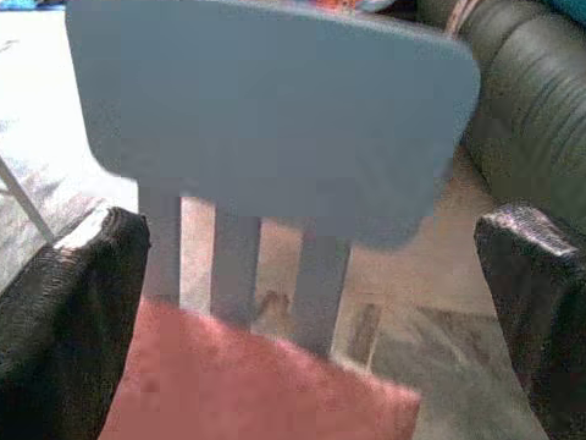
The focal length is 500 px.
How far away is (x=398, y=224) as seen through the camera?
0.408 meters

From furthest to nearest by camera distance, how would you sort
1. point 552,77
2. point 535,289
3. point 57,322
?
point 552,77 > point 535,289 > point 57,322

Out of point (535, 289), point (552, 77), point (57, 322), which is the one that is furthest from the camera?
point (552, 77)

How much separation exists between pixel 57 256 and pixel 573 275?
0.248 ft

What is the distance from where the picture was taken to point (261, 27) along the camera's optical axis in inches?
14.45

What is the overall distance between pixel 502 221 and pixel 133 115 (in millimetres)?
408

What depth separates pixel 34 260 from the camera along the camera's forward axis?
7.1 cm

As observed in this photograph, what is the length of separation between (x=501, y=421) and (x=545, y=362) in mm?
839

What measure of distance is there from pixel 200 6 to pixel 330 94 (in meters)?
0.123

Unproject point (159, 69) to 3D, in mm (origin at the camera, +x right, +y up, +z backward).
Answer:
(-114, 128, -412)

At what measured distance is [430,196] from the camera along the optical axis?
38.6 cm

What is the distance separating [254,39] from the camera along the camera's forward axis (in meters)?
0.373

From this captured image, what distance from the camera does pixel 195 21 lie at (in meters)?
0.382

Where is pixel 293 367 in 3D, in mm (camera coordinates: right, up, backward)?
(0, -130, -449)

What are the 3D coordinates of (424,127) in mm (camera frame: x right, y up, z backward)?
(95, 67, -361)

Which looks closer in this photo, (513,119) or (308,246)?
(308,246)

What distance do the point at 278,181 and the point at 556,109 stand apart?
59.7 centimetres

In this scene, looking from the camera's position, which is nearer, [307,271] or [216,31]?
[216,31]

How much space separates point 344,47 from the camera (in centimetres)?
35.3

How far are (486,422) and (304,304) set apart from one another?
49.9cm

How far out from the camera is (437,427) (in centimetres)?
80.4

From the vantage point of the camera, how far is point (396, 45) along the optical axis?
34.2cm

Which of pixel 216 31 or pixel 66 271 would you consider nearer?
pixel 66 271
